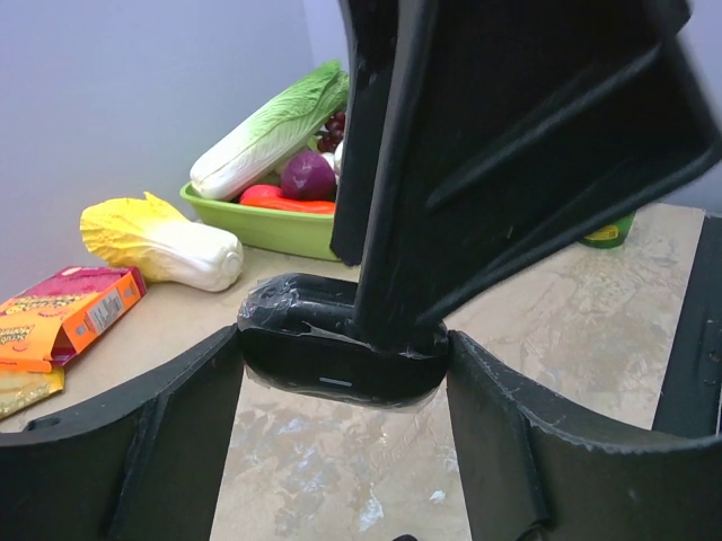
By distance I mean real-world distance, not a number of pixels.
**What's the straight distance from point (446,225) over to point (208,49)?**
74.4 cm.

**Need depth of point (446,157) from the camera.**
8.7 cm.

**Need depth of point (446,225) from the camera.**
9.3 cm.

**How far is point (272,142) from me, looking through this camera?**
62.5 cm.

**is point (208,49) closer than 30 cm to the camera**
No.

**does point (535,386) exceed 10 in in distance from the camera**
No.

